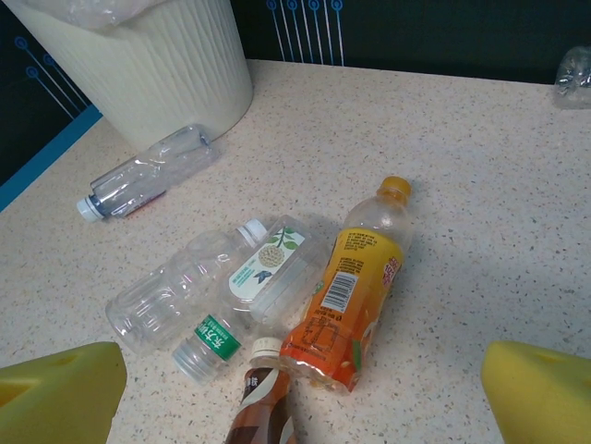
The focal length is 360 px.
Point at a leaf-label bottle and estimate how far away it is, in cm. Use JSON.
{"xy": [272, 268], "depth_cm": 31.0}
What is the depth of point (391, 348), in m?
0.307
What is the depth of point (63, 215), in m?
0.500
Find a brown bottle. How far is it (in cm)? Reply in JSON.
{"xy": [263, 407], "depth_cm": 26.1}
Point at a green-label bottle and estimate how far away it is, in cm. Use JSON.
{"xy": [217, 337], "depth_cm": 29.7}
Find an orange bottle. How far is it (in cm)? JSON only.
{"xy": [355, 291], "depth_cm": 28.0}
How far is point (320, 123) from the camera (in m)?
0.496
